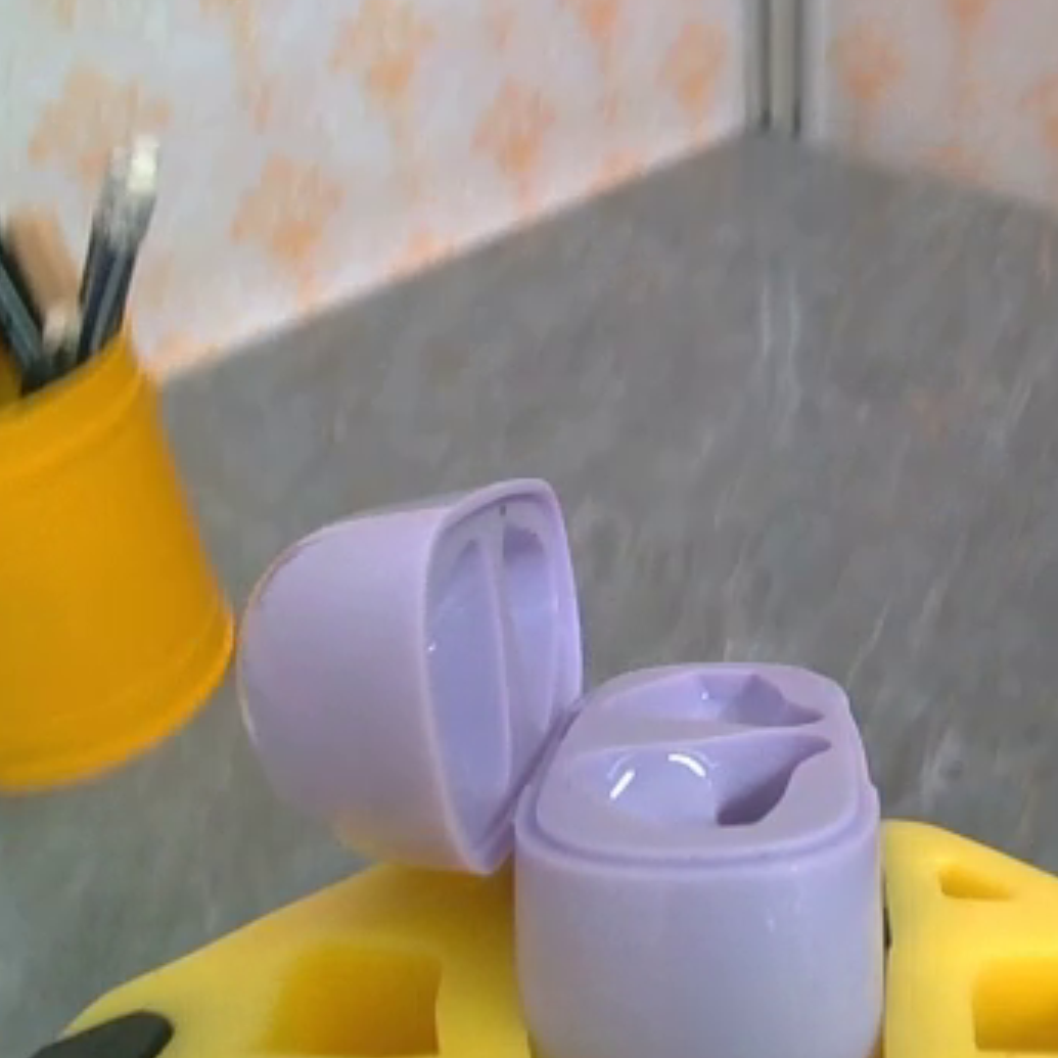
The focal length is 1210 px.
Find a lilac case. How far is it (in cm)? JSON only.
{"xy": [642, 939], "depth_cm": 5.7}
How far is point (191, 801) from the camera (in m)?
0.331
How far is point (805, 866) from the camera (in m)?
0.059
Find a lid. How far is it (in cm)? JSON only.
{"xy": [412, 663], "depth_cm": 6.0}
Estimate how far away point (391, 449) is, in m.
0.471
